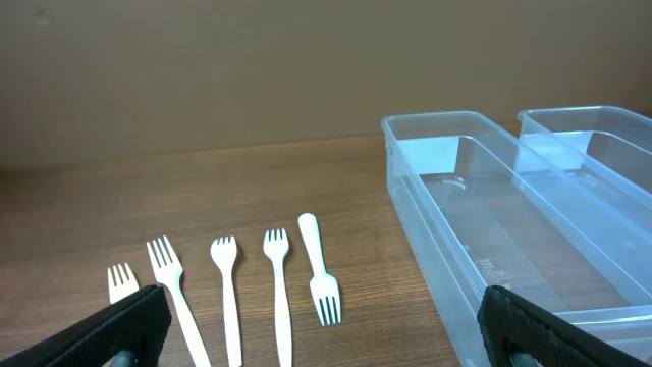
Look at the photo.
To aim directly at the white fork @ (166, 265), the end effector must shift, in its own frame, down.
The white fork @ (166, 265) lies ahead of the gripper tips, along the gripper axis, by 21 cm.
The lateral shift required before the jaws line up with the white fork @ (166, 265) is 17 cm to the left.
